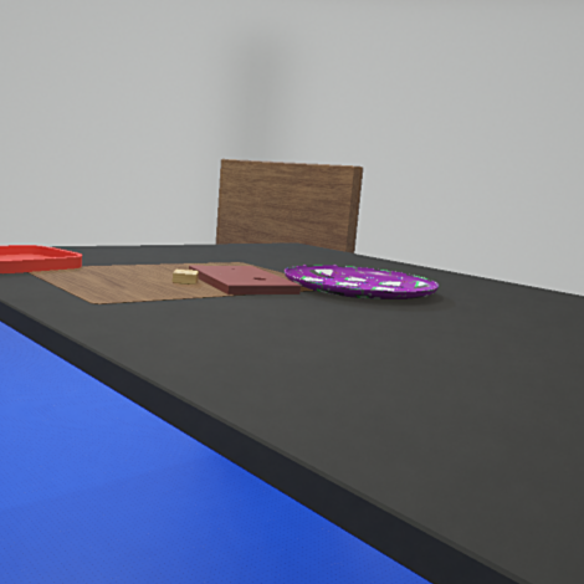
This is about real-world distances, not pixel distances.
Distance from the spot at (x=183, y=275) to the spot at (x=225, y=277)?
6 cm
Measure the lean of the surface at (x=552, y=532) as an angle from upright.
90°
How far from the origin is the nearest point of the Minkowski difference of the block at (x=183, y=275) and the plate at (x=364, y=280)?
14 cm
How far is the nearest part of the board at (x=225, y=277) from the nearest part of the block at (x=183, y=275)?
1 cm
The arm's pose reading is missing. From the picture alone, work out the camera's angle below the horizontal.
10°
